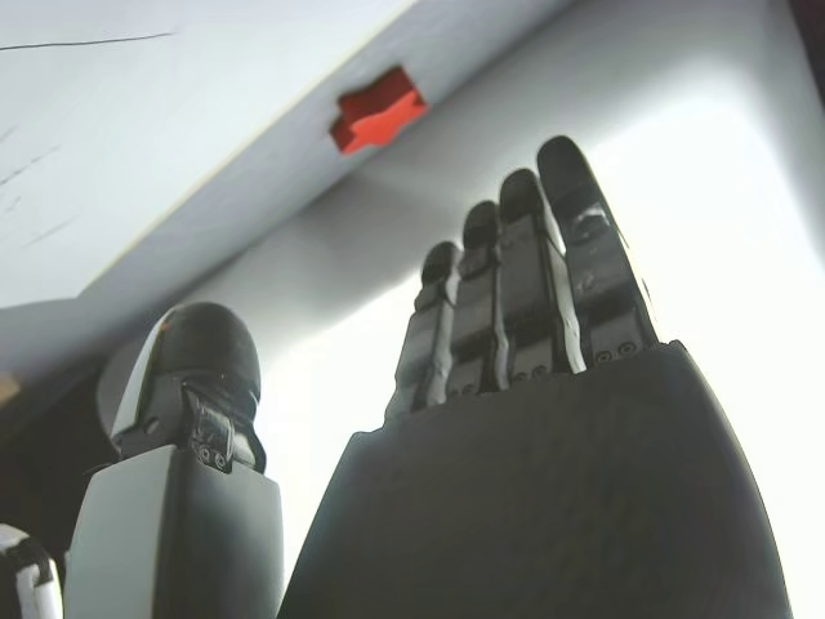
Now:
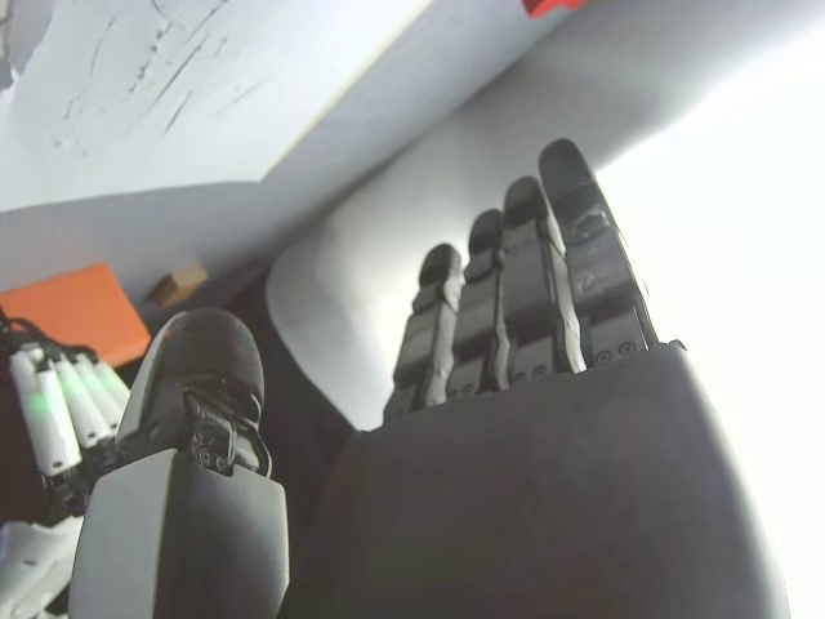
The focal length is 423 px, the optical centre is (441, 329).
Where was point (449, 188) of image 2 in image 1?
[294, 284]
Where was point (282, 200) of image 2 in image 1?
[109, 306]
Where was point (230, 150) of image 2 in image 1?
[38, 275]
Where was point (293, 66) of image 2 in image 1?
[104, 206]
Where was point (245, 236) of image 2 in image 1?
[66, 343]
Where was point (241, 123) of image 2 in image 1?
[50, 253]
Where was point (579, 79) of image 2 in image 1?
[398, 195]
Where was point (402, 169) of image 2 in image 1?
[246, 266]
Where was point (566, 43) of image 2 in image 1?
[384, 166]
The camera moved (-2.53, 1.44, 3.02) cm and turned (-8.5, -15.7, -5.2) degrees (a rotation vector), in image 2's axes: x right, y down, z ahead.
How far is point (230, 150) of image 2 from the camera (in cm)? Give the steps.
In image 1: (38, 275)
Lens distortion: small
With the camera's turn undone = (38, 275) rotated by (8.5, 15.7, 5.2) degrees = (216, 199)
Parallax in y = 199 - 150 = 49 px
Pixels from centre = 199 - 329 = -130 px
Depth = (focal length * move down - pixels from centre * move ahead) / parallax = (423 * 1.44 - (-130) * 3.02) / 49 = (609.12 - (-392.6)) / 49 = 1001.72 / 49 = 20.4 cm
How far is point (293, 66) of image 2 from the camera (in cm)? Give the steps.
In image 1: (104, 206)
Lens distortion: small
With the camera's turn undone = (104, 206) rotated by (8.5, 15.7, 5.2) degrees = (264, 137)
Parallax in y = 137 - 66 = 71 px
Pixels from centre = 137 - 329 = -192 px
Depth = (focal length * move down - pixels from centre * move ahead) / parallax = (423 * 1.44 - (-192) * 3.02) / 71 = (609.12 - (-579.84)) / 71 = 1188.96 / 71 = 16.7 cm
